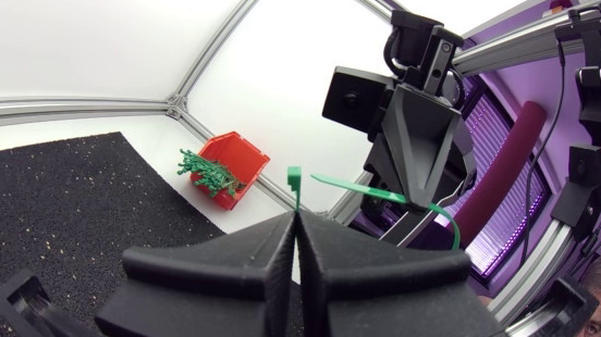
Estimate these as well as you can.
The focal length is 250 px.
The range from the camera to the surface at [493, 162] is 2017 mm.
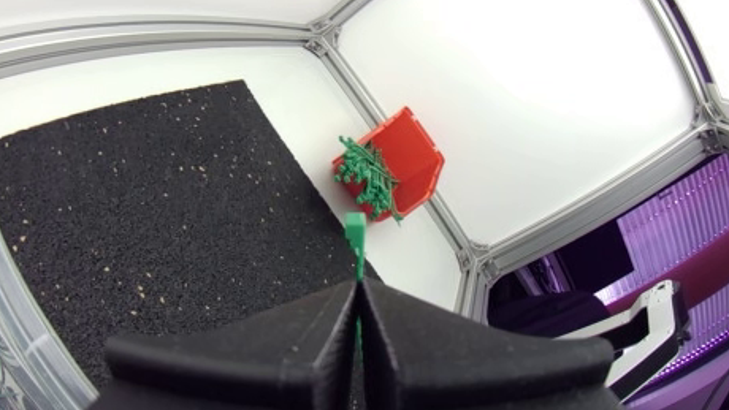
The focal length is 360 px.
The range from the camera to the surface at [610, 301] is 2211 mm.
